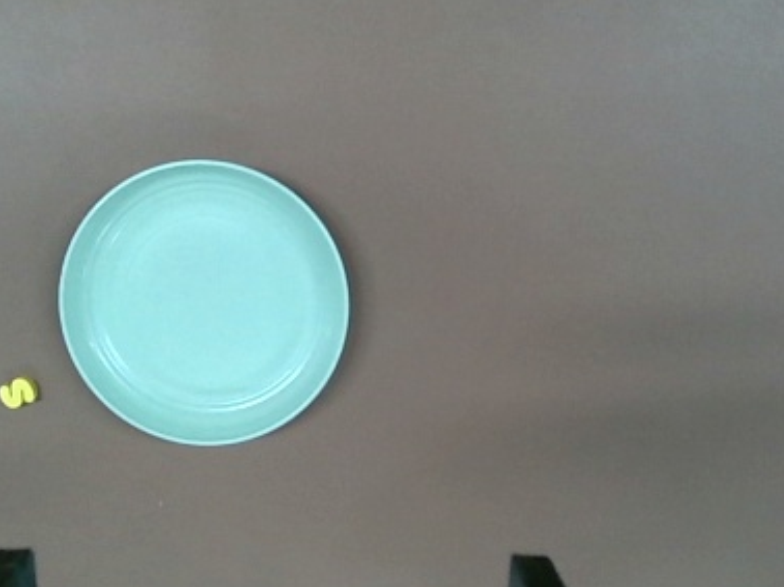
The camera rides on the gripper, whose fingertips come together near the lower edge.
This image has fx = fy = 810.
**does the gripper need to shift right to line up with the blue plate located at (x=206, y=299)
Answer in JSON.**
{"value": false}

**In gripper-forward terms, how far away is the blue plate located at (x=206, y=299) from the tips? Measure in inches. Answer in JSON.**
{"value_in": 16.0}

